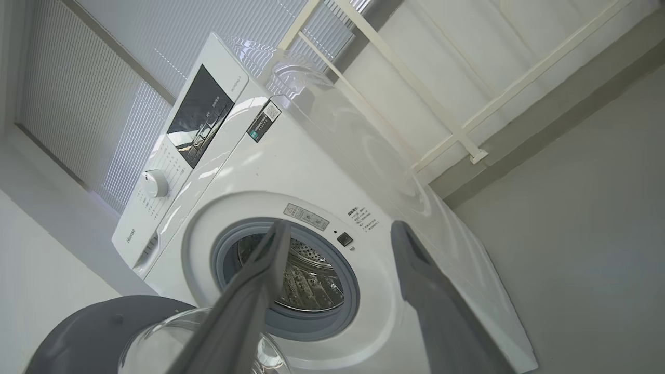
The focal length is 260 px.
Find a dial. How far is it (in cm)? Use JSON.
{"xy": [153, 182], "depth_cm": 45.9}
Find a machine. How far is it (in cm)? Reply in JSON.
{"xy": [311, 171], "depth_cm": 37.7}
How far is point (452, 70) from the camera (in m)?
1.011
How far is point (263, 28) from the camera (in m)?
1.080
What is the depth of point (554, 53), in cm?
87.7
